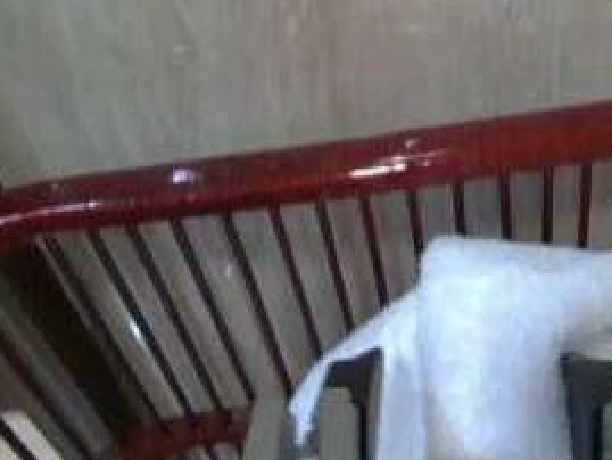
For the spot at pixel <453, 160> and the spot at pixel <112, 297>, whose distance to the camera is larger? Format: JSON
Answer:
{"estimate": "spot at pixel <112, 297>"}
Is the spot at pixel <271, 354> set back farther from the camera than the spot at pixel <510, 26>? Format: JSON
Answer:
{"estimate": true}
The spot at pixel <176, 115>: more than 580 millimeters from the lens or not? Format: JSON
Answer:
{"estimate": false}
how about the spot at pixel <96, 256>, is it farther than 200 millimeters from the camera
Format: JSON
Answer:
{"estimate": true}
what is distance between the spot at pixel <110, 317> and the spot at pixel <112, 297>
Give it in mm. Format: JSON
Answer:
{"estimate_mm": 14}
What's the distance to the spot at pixel <110, 317> from the camera position in mm? Format: JSON
Answer:
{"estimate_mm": 379}
Distance, the spot at pixel <453, 160> to the spot at pixel <510, 26> in mm? Format: JSON
Answer:
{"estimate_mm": 43}
